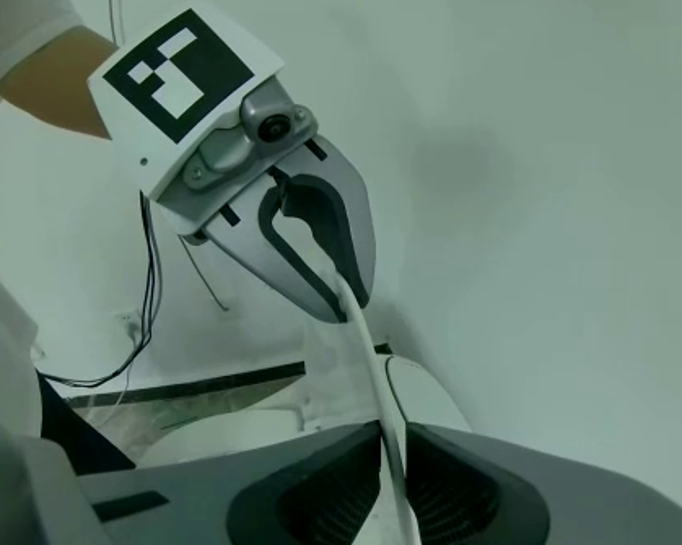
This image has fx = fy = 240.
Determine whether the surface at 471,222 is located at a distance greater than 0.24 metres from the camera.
yes

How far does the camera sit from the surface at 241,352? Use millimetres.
I'd estimate 876 millimetres.

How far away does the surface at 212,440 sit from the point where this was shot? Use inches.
16.4 inches.

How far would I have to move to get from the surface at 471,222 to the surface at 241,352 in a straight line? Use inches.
Close to 33.9 inches.

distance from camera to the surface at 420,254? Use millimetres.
Roughly 708 millimetres from the viewpoint.

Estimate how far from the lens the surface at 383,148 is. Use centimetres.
I'd estimate 60.1 centimetres.

